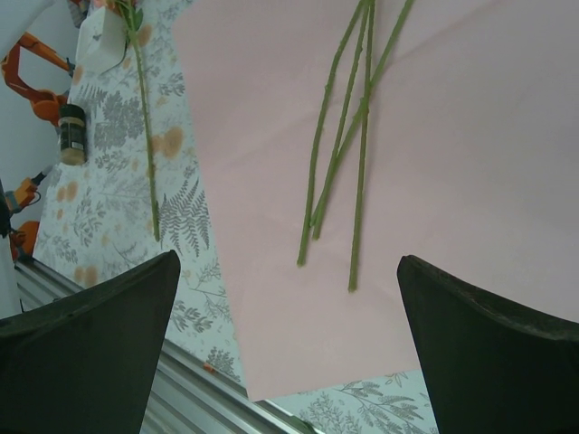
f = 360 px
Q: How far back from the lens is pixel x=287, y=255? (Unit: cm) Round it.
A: Depth: 37 cm.
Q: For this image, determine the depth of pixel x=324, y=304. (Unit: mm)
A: That's 338 mm.
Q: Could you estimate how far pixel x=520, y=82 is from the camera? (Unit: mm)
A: I'd estimate 271 mm.
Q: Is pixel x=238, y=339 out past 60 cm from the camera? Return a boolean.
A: False
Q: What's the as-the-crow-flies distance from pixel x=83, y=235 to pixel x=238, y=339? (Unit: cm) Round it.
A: My estimate is 38 cm.
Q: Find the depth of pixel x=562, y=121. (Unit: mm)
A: I'd estimate 253 mm.
